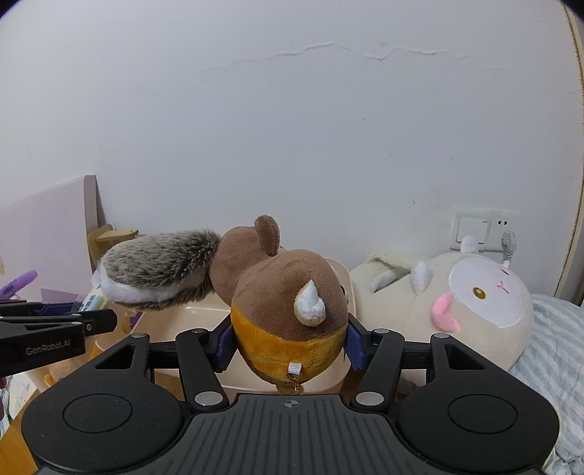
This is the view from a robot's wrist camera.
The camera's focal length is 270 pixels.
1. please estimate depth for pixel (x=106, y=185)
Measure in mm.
About 539 mm.
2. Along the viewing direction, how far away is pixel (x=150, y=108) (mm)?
About 453 mm.
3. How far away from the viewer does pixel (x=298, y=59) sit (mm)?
About 390 mm.
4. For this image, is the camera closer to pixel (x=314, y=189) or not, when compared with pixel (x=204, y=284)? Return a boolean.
False
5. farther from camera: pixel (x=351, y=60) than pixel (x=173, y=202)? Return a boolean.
False
